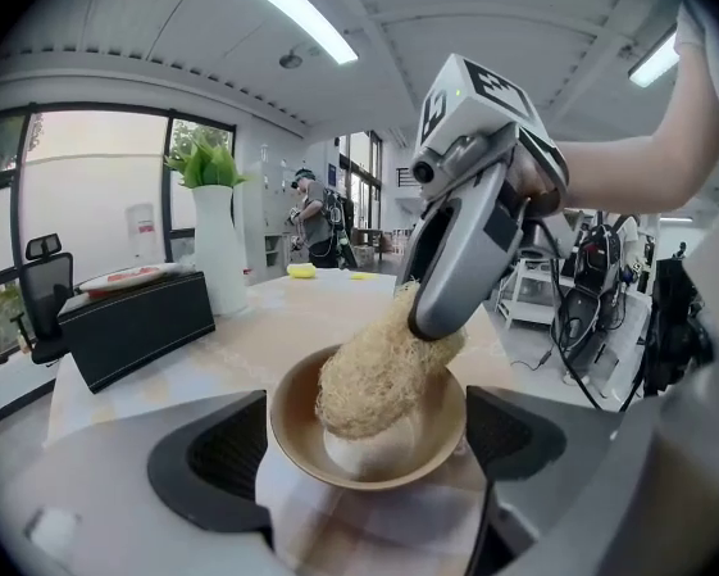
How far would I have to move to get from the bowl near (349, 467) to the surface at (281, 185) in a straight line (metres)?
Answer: 2.889 metres
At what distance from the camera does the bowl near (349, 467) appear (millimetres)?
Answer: 95 millimetres
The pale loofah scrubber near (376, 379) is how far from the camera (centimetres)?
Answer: 9.9 centimetres
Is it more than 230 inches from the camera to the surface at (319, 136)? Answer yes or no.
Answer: no
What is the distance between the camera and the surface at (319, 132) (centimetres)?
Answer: 284.8 centimetres
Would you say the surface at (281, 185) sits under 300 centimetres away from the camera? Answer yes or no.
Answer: yes
